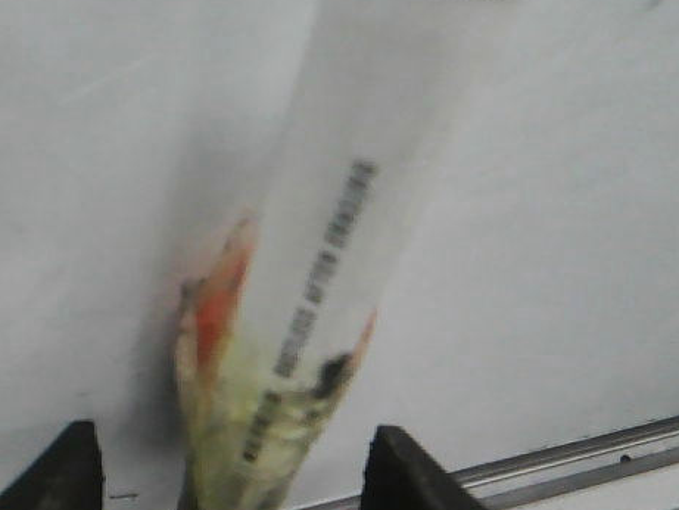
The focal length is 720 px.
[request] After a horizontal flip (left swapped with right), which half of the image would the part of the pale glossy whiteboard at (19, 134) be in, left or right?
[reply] right
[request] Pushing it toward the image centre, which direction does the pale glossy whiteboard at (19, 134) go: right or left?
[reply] right
